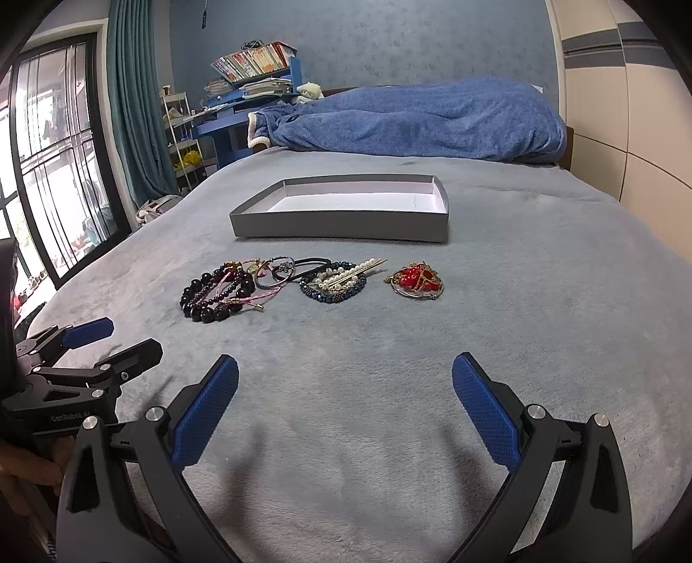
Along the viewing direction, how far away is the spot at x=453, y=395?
Along the camera's viewing axis, the spot at x=453, y=395 is 14.0 centimetres out.
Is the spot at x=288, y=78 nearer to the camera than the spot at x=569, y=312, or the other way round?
Between the spot at x=569, y=312 and the spot at x=288, y=78, the lens is nearest to the spot at x=569, y=312.
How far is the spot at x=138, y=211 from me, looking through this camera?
The spot at x=138, y=211 lies at roughly 147.6 centimetres from the camera.
